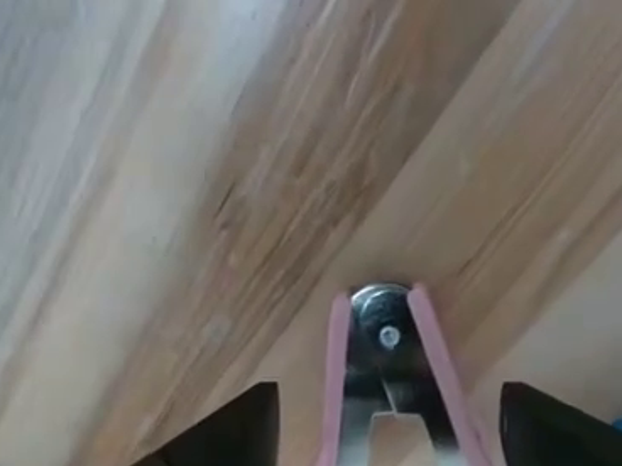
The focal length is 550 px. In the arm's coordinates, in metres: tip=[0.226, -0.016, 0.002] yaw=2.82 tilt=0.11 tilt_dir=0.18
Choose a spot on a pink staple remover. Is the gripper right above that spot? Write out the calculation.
Pink staple remover: at (391, 373)
Where the gripper would land: (394, 398)
Offset right in the image: about -0.001 m
Offset up in the image: about 0.005 m
Image right, in the arm's axes = (cos(yaw), sin(yaw)) = (cos(2.82), sin(2.82)) = (-0.949, 0.316)
Image up, in the arm's axes = (-sin(yaw), cos(yaw)) = (-0.316, -0.949)
Move = offset right * image right + offset up * image up = -0.001 * (-0.949, 0.316) + 0.005 * (-0.316, -0.949) = (-0.001, -0.005) m
Goal = tip + move = (0.226, -0.016) + (-0.001, -0.005) = (0.225, -0.021) m
Length of the move = sqrt((-0.001)^2 + (-0.005)^2) = 0.005 m
Lined up (within 0.02 m)? 0.005 < 0.02, so yes
